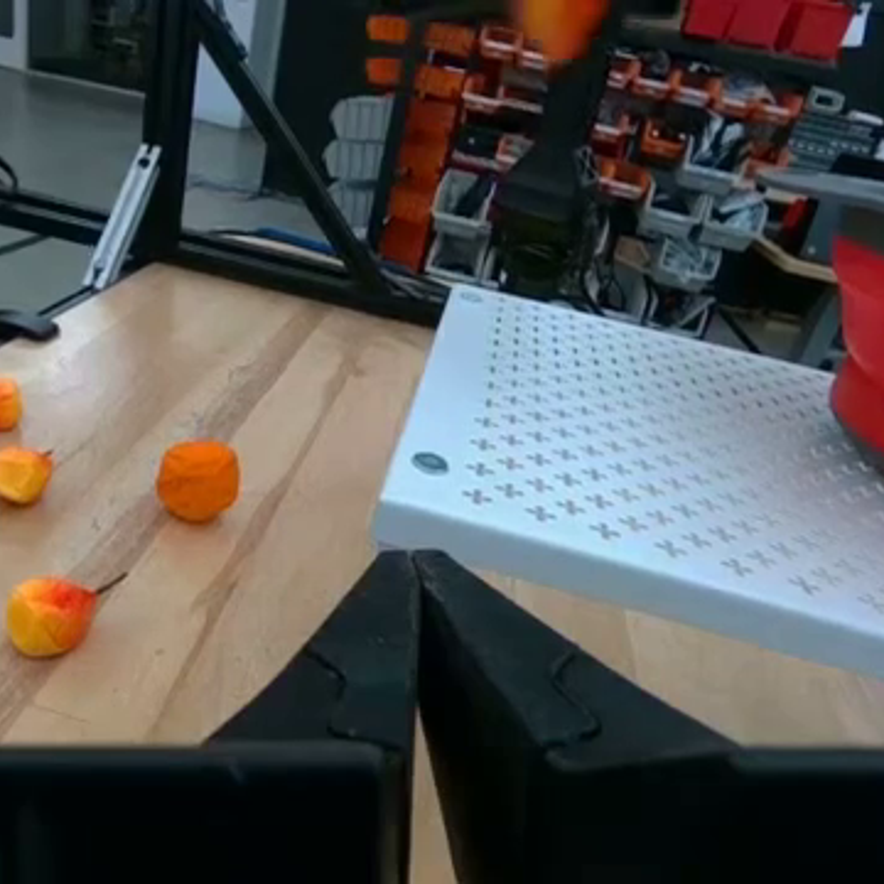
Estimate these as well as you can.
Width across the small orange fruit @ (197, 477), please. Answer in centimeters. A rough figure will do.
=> 4 cm.
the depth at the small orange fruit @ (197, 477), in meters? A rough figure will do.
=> 0.39 m.
